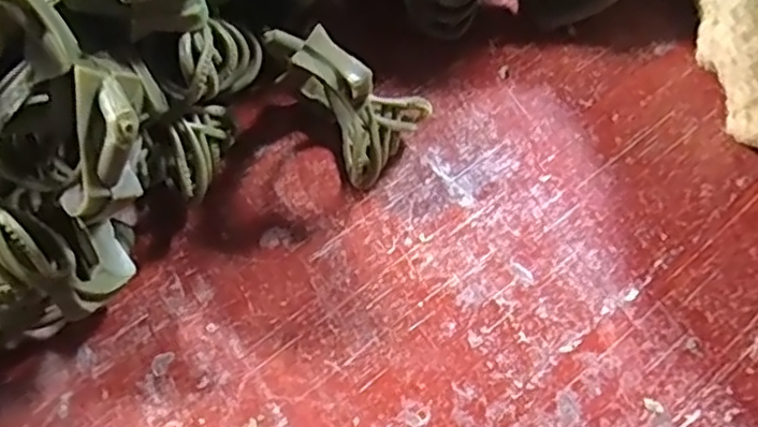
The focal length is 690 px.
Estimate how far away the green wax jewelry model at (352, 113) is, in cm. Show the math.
Opposite edges: (262, 34), (400, 144)
Physical size: about 4.3 cm
Apparent size = sqrt((400 - 262)^2 + (144 - 34)^2) = 176 px
Distance = focal length * physical size / apparent size = 690 * 4.3 / 176 = 16.9 cm
